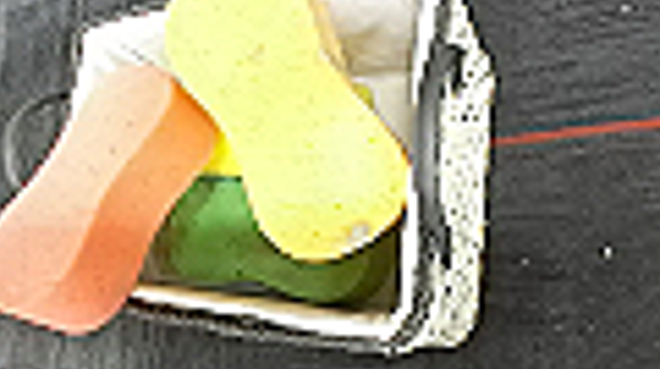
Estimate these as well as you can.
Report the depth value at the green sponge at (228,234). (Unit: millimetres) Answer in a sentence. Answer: The green sponge at (228,234) sits about 477 mm away.
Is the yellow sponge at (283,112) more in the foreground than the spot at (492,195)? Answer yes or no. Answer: Yes
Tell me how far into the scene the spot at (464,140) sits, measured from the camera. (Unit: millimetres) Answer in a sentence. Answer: The camera is 382 mm from the spot at (464,140).
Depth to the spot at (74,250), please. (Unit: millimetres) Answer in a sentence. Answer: I'd estimate 347 mm.
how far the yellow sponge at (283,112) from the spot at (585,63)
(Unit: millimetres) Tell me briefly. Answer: Close to 304 mm.
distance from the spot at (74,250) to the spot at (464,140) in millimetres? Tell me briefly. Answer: Roughly 304 mm in a straight line.
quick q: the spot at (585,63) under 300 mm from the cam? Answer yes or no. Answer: No
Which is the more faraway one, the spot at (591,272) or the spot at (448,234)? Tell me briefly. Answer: Probably the spot at (591,272).
